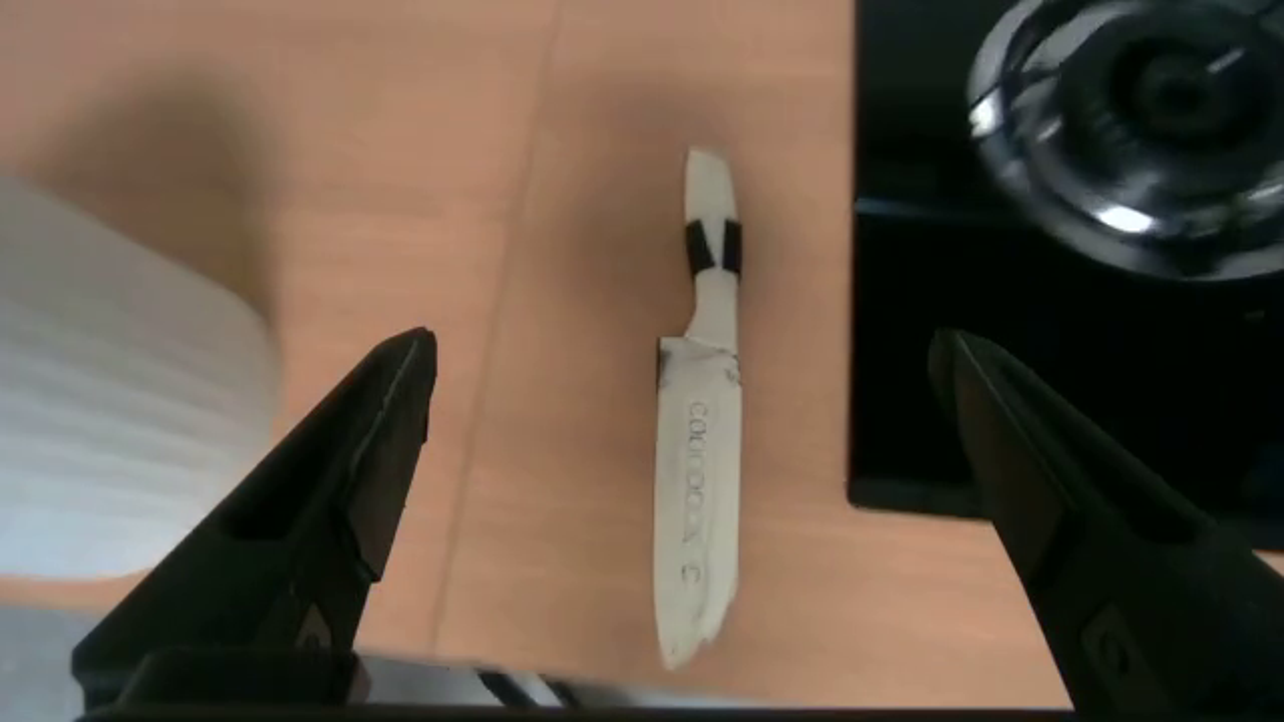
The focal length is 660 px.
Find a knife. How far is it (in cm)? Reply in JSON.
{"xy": [703, 502], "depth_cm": 32.6}
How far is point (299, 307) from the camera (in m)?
0.384
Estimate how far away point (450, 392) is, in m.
0.363
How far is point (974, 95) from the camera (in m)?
0.407
